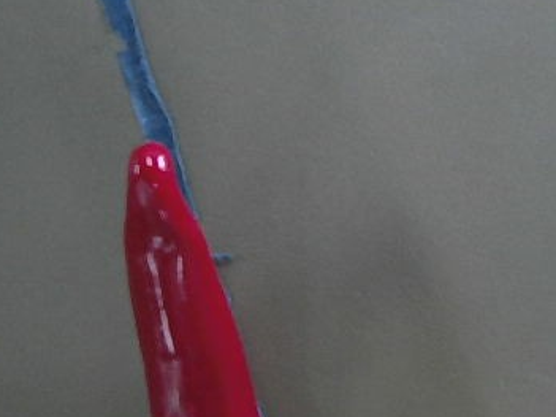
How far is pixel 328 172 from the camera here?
0.212 meters

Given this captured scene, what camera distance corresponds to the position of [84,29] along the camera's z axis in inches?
8.93

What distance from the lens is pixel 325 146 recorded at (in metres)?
0.213

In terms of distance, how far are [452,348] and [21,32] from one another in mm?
157

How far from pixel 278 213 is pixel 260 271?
0.058 feet

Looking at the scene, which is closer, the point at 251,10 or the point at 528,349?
the point at 528,349

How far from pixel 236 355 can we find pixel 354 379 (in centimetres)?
3.4

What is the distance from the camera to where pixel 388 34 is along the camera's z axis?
0.215 metres

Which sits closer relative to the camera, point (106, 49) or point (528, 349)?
point (528, 349)

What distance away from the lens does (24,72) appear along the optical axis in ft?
0.748

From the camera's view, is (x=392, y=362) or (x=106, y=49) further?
(x=106, y=49)

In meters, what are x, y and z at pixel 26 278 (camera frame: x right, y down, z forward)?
(-0.072, 0.020, 0.220)

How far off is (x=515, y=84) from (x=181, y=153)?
9.9cm

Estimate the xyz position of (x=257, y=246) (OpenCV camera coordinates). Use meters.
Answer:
(-0.006, 0.011, 0.212)

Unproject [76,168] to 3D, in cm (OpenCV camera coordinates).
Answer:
(-5.8, -1.1, 22.2)

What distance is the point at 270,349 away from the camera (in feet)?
0.682

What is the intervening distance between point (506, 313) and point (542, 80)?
0.068 meters

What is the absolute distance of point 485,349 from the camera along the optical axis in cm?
20.0

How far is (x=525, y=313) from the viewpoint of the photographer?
200 mm

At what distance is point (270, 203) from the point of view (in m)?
0.213

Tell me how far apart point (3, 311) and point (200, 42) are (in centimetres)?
9.7
